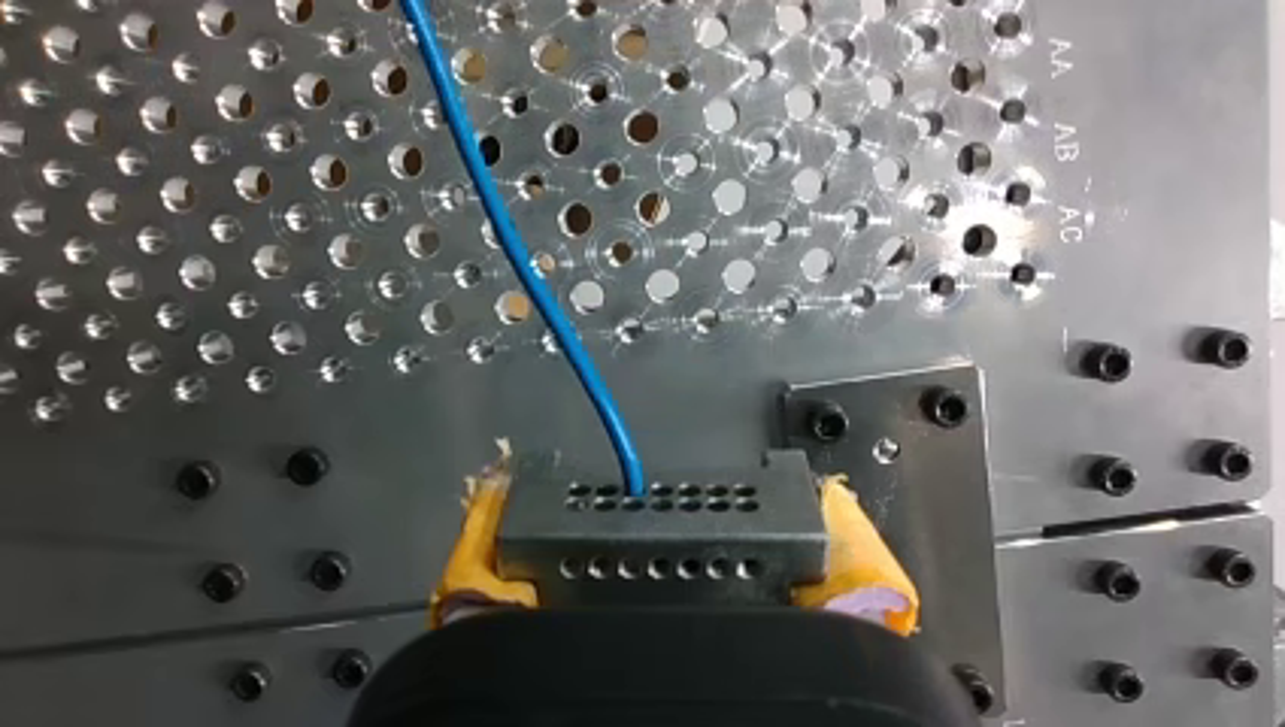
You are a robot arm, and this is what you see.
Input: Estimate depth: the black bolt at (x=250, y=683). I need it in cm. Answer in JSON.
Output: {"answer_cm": 26.2}
